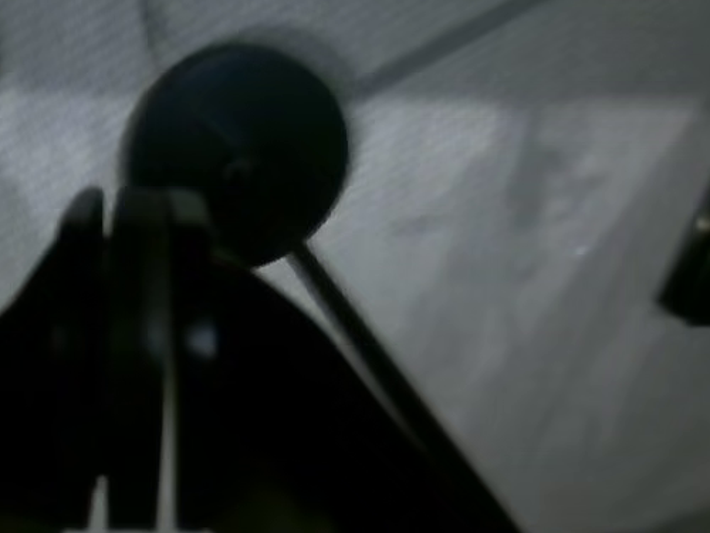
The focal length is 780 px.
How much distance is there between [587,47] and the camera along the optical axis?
301 mm

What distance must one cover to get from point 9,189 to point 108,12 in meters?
0.069

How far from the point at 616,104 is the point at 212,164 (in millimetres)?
148

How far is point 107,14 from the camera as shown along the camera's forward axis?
240 mm

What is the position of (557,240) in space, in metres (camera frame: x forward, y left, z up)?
(0.334, -0.074, 0.009)

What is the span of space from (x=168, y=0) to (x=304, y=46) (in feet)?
0.154

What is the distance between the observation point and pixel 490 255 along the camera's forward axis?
1.067 ft

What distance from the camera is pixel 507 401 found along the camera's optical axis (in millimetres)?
362

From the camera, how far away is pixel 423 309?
326mm

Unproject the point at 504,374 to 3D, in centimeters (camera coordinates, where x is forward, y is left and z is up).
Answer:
(35.5, -6.0, -4.6)

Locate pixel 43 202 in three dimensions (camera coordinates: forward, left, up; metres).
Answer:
(0.258, 0.108, 0.023)

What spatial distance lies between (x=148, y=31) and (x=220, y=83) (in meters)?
0.029

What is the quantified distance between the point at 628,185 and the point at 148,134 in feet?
0.610

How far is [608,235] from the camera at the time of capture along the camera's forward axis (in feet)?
1.121

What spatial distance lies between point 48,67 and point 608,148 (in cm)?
20.6

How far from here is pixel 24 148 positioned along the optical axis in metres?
0.248

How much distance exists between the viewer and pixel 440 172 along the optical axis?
0.301 metres

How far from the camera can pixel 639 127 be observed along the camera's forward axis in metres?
0.324
